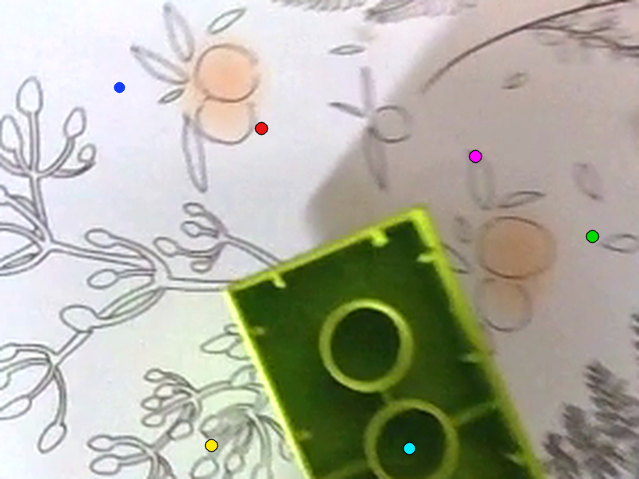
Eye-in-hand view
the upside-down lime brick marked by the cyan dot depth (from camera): 13.1 cm
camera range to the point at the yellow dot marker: 14.7 cm
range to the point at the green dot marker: 15.3 cm
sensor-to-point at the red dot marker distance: 15.4 cm
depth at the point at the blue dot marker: 15.4 cm
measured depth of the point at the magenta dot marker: 15.4 cm
